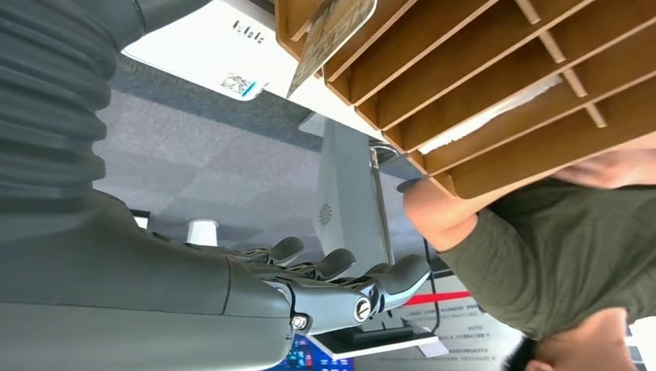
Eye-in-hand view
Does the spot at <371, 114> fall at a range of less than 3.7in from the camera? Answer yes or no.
No.
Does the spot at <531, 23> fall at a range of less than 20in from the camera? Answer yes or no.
Yes.
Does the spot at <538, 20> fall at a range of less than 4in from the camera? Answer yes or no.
No.
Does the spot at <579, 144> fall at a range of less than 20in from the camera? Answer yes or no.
Yes.
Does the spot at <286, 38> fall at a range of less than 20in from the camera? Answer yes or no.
Yes.
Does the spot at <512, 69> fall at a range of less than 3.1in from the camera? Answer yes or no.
No.
